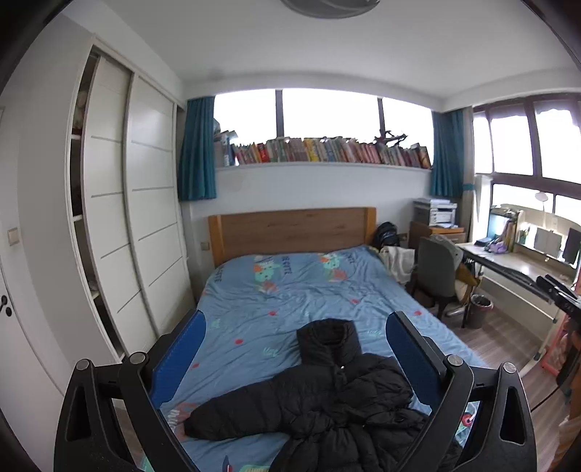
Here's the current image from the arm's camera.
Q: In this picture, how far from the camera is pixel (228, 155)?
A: 1.83 m.
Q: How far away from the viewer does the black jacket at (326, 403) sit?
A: 0.63 m.
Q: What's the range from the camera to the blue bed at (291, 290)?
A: 1.57 m.
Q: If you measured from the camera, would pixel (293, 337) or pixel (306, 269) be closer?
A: Pixel (293, 337).
